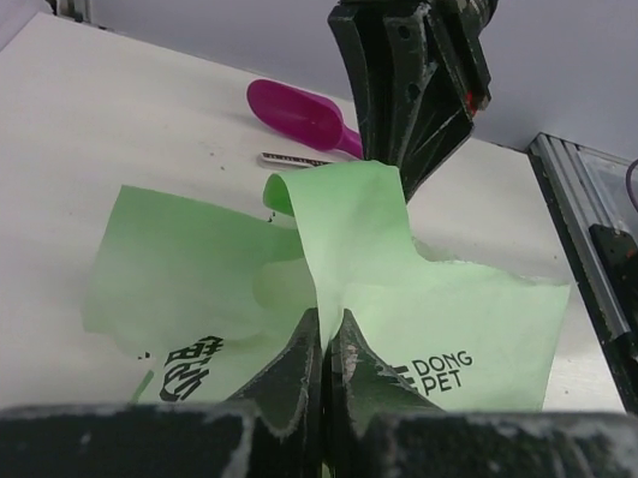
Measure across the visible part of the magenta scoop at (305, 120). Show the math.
Actual size ~ 6.0 cm
Endpoints: (297, 141), (316, 94)
Size in pixels = sqrt((316 - 297)**2 + (141 - 94)**2) = 51 px
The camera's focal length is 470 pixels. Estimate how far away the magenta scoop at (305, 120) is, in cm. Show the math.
Distance from the camera = focal length * actual size / size in pixels = 470 * 6.0 / 51 = 55.3 cm
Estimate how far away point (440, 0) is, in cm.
23.9
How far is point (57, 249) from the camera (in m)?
0.384
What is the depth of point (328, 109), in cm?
54.1
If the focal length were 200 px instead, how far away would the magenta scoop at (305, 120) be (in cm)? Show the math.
Distance from the camera = focal length * actual size / size in pixels = 200 * 6.0 / 51 = 23.5 cm
